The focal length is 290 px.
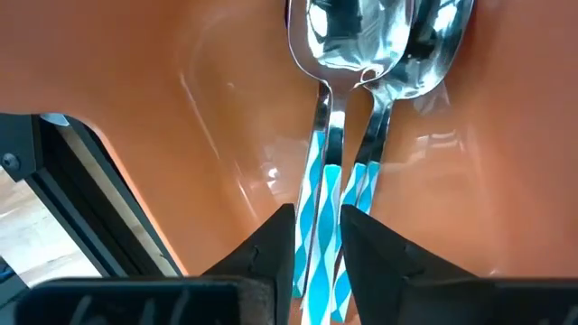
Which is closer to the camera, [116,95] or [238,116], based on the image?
[116,95]

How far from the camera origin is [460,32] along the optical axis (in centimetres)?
10.3

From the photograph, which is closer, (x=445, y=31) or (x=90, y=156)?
(x=445, y=31)

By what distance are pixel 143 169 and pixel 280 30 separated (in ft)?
0.260

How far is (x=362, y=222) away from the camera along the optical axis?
3.46 inches

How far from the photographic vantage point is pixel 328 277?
0.110 meters

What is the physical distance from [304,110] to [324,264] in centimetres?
6.7

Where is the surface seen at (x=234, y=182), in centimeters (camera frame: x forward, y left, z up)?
(15.4, 3.0, -0.9)

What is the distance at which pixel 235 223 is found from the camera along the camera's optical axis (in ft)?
0.509

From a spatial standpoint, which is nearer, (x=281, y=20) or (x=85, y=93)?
(x=85, y=93)

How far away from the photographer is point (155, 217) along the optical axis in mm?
115

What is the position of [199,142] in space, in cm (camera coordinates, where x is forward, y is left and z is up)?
(14.3, 4.5, 1.1)

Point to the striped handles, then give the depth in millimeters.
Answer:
(326, 212), 111 millimeters

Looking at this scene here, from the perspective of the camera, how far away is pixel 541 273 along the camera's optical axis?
0.365ft

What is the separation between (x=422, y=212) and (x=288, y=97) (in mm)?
83

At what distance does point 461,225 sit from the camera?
13.7 cm

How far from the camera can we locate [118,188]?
0.169 meters

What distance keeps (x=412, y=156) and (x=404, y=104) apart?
24 mm
